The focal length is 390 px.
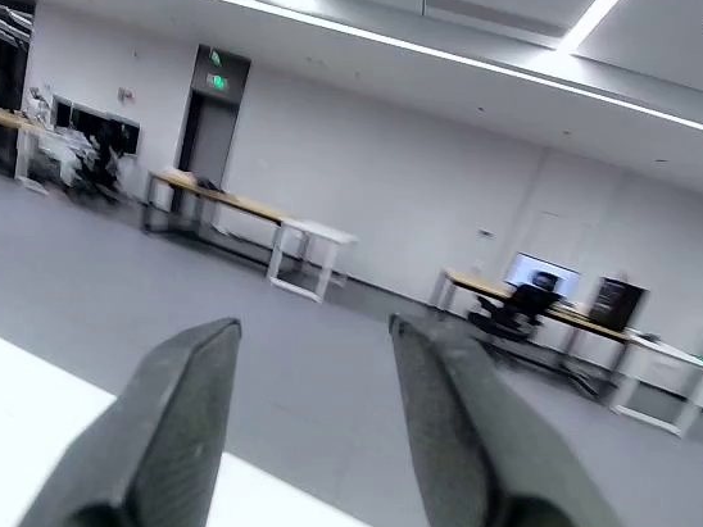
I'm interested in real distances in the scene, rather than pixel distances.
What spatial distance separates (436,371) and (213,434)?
47mm

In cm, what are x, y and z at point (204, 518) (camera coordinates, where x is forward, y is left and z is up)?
(7.2, 2.9, -5.0)

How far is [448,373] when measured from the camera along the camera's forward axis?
6.7 centimetres

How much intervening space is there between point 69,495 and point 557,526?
0.064 m

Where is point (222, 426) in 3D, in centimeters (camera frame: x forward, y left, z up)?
(8.3, 2.9, -3.6)

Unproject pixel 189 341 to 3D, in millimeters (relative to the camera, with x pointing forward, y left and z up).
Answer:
(75, 33, -16)

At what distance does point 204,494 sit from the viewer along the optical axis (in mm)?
71

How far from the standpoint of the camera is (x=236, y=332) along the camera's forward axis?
0.095 m

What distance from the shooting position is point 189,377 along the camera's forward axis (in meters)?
0.068

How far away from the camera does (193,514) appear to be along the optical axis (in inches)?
2.63

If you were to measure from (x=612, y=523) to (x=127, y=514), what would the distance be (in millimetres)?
64

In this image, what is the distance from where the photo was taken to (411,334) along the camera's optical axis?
0.272 ft

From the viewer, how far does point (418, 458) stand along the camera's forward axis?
0.078 m

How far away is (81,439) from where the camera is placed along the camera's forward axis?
5.8 centimetres

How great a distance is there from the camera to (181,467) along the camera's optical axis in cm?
6.3

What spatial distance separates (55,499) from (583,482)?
73 mm

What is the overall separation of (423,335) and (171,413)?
4.8 cm
